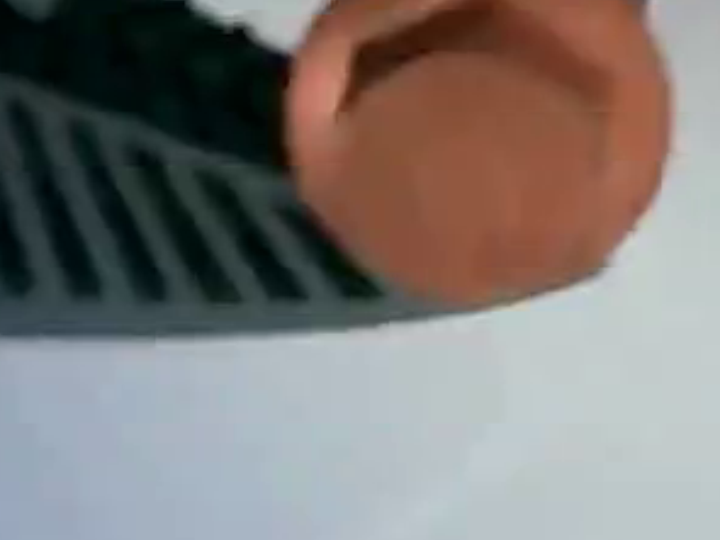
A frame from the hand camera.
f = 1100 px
Depth reading at point (436,336)?
A: 0.388m
B: 0.249m
B
Find the distance between point (385,422) and the camera.
A: 0.353m
B: 0.246m
B
I'd like the distance from the camera to point (526,339).
A: 0.388m
B: 0.614m
C: 0.245m
D: 0.971m
C
